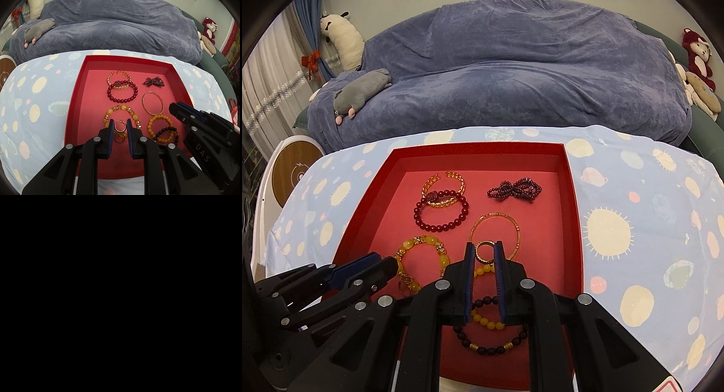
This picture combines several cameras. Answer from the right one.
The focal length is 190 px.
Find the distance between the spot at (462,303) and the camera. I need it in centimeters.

7.1 cm

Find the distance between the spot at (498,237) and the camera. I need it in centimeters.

19.7 cm

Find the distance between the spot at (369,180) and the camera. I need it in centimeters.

30.0 cm

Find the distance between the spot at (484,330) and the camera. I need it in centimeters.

14.0 cm

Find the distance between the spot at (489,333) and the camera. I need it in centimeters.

13.8 cm

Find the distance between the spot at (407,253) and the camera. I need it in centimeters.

20.0 cm

